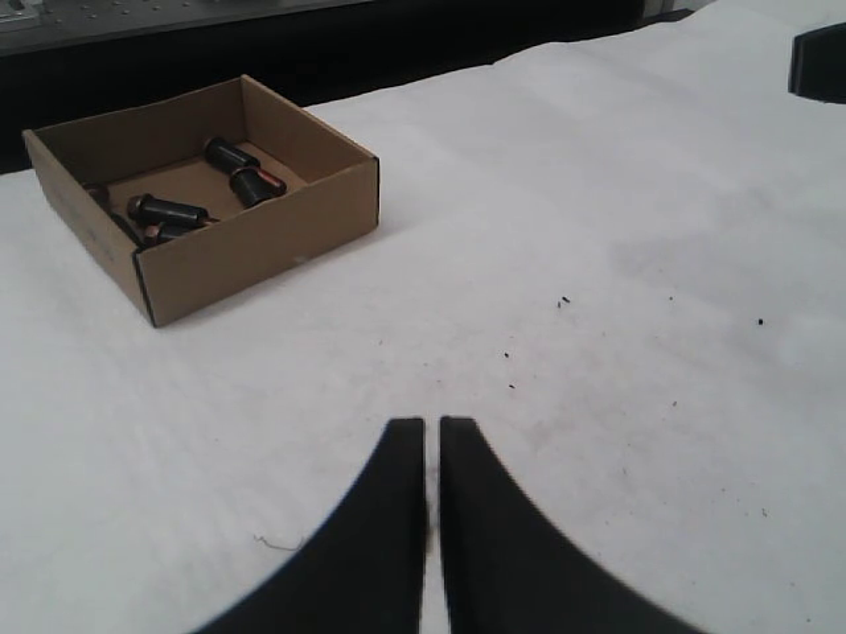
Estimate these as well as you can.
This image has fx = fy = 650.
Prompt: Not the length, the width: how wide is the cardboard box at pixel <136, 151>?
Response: roughly 156mm

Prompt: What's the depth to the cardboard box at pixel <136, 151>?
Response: roughly 427mm

